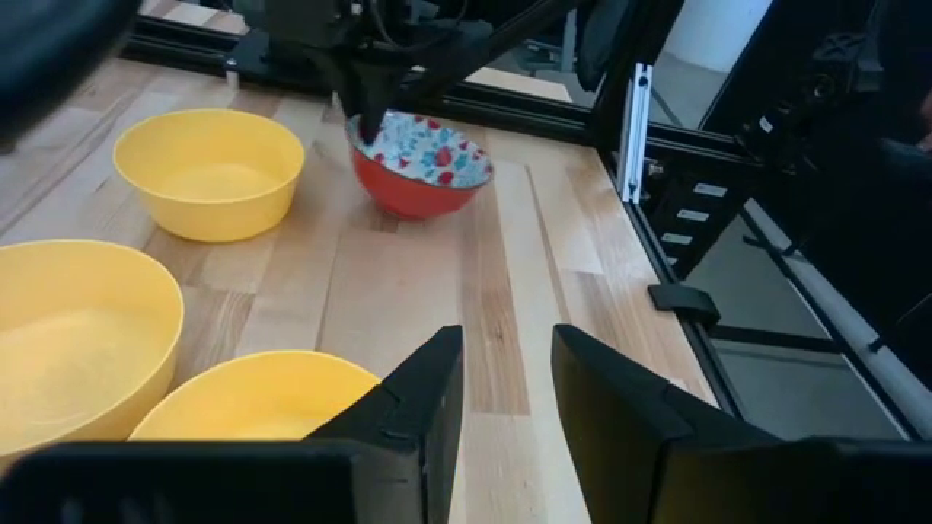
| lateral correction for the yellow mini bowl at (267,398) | 0.110 m to the left |
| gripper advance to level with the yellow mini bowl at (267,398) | 0.099 m |
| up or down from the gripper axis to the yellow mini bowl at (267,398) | down |
